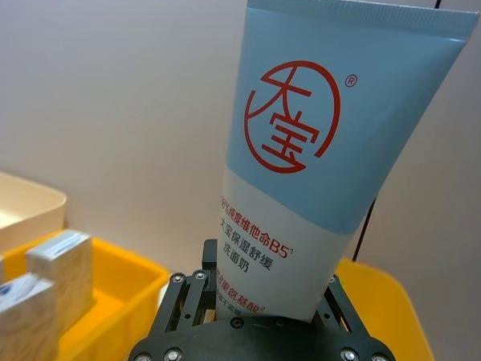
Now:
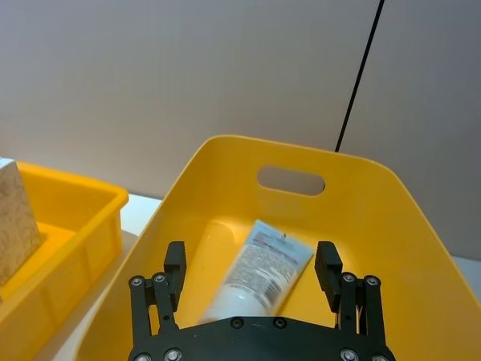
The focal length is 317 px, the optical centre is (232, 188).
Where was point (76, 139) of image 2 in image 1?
[135, 221]
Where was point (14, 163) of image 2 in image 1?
[90, 239]
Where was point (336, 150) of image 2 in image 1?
[353, 260]
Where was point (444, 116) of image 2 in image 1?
[452, 242]
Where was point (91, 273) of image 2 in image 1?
[128, 341]
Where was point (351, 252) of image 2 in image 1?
hidden
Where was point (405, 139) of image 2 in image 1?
[417, 258]
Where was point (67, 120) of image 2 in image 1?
[131, 205]
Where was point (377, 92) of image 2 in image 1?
[390, 215]
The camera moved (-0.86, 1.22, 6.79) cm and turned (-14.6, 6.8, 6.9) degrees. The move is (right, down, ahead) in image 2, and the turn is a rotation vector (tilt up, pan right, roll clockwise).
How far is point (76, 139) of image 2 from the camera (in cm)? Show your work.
Same point in image 1: (135, 221)
Lens distortion: small
With the camera's turn undone = (135, 221) rotated by (14.6, -6.8, -6.9) degrees = (92, 154)
Shift in x = 92 - 76 = 16 px
Pixels from centre = 92 - 232 = -140 px
Depth = (focal length * move right - pixels from centre * move ahead) / shift = (317 * (-0.86) - (-140) * 6.79) / 16 = (-272.62 - (-950.6)) / 16 = 677.98 / 16 = 42.4 cm
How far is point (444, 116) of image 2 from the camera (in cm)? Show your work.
Same point in image 1: (452, 242)
Lens distortion: small
With the camera's turn undone = (452, 242) rotated by (14.6, -6.8, -6.9) degrees = (400, 137)
Shift in x = 400 - 444 = -44 px
Pixels from centre = 400 - 232 = 168 px
Depth = (focal length * move right - pixels from centre * move ahead) / shift = (317 * (-0.86) - 168 * 6.79) / (-44) = (-272.62 - 1140.72) / (-44) = -1413.34 / (-44) = 32.1 cm
